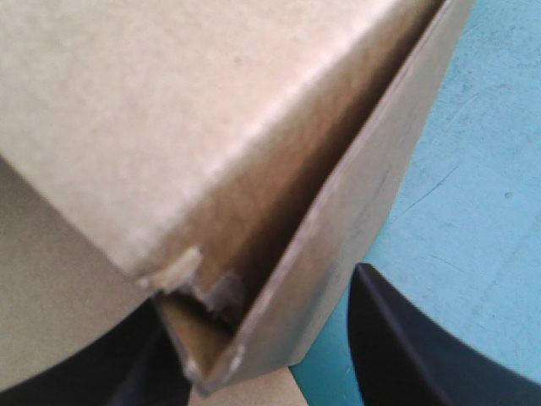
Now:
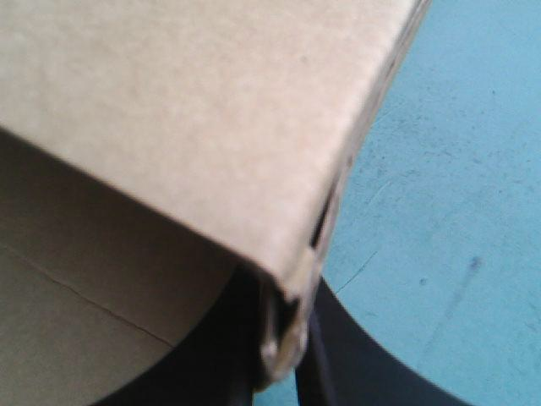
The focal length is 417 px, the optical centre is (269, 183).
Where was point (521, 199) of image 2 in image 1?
out of view
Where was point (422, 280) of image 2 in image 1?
[508, 193]
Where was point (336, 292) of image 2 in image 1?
[413, 204]
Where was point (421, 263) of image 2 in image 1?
[507, 177]
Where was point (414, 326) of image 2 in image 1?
[496, 237]
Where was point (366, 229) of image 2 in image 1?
[447, 145]
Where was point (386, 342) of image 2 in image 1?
[465, 250]
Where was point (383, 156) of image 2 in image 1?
[469, 71]
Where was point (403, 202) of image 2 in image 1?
[490, 117]
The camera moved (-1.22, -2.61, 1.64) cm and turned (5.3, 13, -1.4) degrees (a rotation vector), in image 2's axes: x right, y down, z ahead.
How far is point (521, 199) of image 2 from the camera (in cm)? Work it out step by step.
Same point in image 1: out of view, so can't triangulate
Depth by eye ≈ 29.0 cm
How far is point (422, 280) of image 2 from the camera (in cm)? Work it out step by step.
Same point in image 1: (508, 193)
Lens distortion: small
Without the rotation = (508, 193) rotated by (-5.3, -13, 1.4) degrees = (395, 233)
Disparity in y = 233 − 280 = -47 px
Pixels from centre = 233 − 183 = 50 px
Depth = (focal length × move down − pixels from centre × move ahead) / disparity = (417 × (-2.61) − 50 × 1.64) / (-47) = (-1088.37 − 82) / (-47) = -1170.37 / (-47) = 24.9 cm
